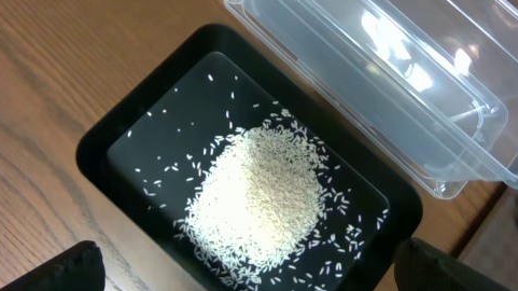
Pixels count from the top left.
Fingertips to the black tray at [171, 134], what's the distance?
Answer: 0.26 m
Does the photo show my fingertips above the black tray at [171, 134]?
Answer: no
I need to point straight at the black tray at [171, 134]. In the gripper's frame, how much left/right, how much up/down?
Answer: 0.07 m left, 0.08 m down
